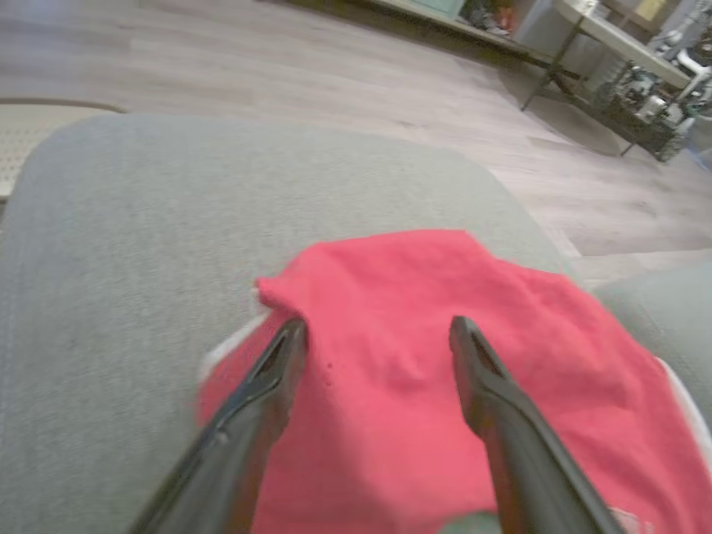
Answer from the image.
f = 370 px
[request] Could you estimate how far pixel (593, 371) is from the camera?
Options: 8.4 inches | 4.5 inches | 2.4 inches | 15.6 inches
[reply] 8.4 inches
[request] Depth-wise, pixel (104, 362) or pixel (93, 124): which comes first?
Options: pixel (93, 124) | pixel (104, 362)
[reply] pixel (104, 362)
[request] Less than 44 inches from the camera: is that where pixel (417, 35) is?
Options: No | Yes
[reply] No
